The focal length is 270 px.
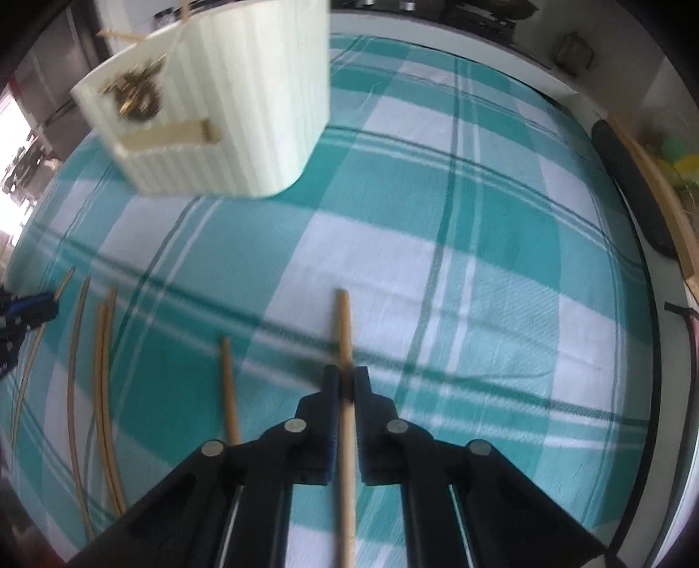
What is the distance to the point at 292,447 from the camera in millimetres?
69

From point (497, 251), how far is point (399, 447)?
0.468ft

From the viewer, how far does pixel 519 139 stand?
0.210 m

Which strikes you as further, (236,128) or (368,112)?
(368,112)

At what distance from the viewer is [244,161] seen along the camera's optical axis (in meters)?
0.132

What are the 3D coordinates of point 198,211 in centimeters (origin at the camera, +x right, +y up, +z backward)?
(-10.2, 6.4, -16.1)

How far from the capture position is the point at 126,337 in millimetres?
129

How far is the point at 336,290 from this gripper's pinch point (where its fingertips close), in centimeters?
4.5

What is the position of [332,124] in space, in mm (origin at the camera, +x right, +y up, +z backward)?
(-11, 154, -197)

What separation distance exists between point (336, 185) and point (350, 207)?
0.070 ft

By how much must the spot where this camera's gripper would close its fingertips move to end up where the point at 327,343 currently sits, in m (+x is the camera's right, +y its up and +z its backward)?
(-0.010, 0.016, -0.004)

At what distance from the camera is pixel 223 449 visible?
2.51 inches

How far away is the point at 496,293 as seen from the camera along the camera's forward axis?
14.5 centimetres

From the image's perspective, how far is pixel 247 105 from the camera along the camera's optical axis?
9.8 cm

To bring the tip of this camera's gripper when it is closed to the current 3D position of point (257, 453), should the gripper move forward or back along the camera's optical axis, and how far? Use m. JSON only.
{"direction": "back", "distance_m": 0.065}

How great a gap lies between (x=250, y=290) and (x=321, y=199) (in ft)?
0.244

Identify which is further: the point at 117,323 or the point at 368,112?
the point at 368,112

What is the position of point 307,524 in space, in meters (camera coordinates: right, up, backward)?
(-0.019, -0.112, -0.100)

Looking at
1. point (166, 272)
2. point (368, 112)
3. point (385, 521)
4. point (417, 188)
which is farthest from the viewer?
point (368, 112)

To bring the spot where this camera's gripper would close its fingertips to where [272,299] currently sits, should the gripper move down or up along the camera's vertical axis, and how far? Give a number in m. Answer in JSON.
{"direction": "up", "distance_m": 0.038}

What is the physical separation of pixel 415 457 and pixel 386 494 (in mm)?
68

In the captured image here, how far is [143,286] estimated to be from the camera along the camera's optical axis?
14.1 centimetres

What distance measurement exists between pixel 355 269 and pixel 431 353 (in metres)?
0.061

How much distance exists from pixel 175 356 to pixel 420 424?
13.6cm

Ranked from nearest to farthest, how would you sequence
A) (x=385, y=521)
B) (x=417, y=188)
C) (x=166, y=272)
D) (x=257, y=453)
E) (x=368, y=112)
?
(x=257, y=453) < (x=385, y=521) < (x=166, y=272) < (x=417, y=188) < (x=368, y=112)

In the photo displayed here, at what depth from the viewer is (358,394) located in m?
0.099
